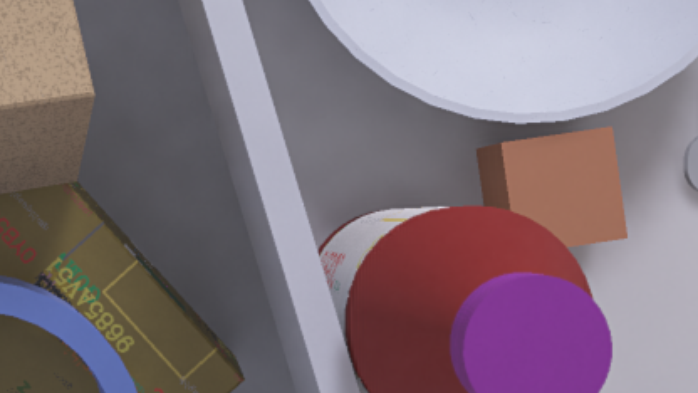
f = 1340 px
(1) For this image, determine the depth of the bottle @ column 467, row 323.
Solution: ~10.7 inches.
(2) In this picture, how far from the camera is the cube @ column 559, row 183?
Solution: ~16.7 inches.
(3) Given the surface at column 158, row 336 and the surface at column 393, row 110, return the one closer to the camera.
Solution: The surface at column 158, row 336.
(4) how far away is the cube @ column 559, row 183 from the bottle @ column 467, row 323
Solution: ~6.4 inches.
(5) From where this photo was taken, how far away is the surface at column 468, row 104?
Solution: ~16.5 inches.
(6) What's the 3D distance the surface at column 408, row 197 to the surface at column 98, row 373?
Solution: ~5.8 inches.
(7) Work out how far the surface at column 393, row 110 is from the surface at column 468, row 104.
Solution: ~1.6 inches.
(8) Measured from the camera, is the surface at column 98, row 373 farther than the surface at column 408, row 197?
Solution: No.
